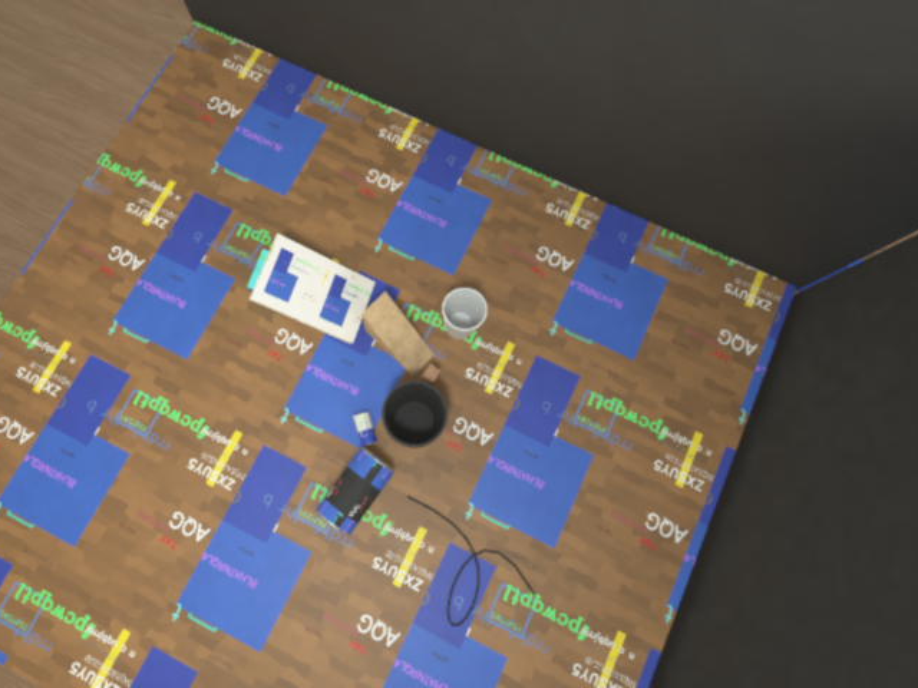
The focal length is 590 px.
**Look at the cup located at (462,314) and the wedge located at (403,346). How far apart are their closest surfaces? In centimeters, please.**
4

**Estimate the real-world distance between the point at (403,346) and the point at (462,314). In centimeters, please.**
12

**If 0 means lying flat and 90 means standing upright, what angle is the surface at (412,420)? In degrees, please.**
0

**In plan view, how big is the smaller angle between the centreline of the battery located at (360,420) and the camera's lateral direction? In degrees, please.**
71

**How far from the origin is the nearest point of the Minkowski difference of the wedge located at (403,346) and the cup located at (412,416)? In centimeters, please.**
4

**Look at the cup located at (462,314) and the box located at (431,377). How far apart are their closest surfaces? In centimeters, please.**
6

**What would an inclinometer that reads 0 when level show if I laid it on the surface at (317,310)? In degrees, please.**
30

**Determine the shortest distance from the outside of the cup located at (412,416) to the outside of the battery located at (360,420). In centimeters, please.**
3

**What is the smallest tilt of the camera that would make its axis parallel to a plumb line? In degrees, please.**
14

